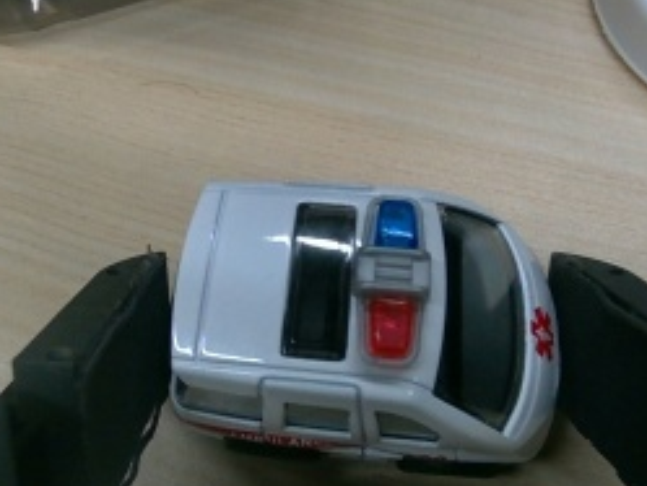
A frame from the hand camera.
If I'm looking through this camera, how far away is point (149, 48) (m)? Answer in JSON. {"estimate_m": 0.137}
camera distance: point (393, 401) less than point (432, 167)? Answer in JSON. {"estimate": true}
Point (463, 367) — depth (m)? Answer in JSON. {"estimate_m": 0.076}
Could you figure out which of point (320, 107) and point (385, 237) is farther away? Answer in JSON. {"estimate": "point (320, 107)"}
